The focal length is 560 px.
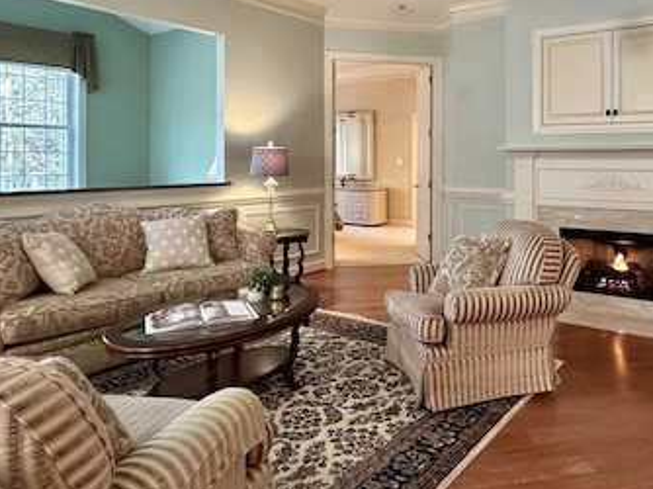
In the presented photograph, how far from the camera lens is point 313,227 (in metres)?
5.99

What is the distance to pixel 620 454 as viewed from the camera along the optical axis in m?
2.32

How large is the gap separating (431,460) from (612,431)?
863 mm

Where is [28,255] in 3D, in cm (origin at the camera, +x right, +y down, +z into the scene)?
(-165, 2, 355)

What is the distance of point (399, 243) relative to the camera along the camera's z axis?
25.8 ft

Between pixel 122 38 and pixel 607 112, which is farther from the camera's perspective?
pixel 122 38

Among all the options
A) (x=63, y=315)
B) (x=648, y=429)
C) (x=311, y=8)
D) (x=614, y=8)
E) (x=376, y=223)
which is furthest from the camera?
(x=376, y=223)

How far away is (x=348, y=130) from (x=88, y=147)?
491 cm

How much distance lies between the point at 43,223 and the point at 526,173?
3.53 meters

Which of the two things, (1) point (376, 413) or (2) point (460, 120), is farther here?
(2) point (460, 120)

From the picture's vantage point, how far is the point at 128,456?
1427 millimetres

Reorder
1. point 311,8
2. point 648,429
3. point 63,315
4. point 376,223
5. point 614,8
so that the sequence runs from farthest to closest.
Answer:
point 376,223 → point 311,8 → point 614,8 → point 63,315 → point 648,429

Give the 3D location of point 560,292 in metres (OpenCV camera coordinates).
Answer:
(1.20, 0.24, 2.76)

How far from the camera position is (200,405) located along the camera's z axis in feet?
5.49

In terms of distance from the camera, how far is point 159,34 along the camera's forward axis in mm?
6534

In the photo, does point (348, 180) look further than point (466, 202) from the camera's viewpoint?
Yes

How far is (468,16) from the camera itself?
212 inches

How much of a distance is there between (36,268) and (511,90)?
3702 mm

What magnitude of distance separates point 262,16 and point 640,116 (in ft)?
11.5

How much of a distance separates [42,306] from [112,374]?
570 millimetres

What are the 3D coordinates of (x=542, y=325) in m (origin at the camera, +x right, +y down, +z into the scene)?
(1.12, 0.41, 2.82)

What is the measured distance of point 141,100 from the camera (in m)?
6.67

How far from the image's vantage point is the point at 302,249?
17.2 ft
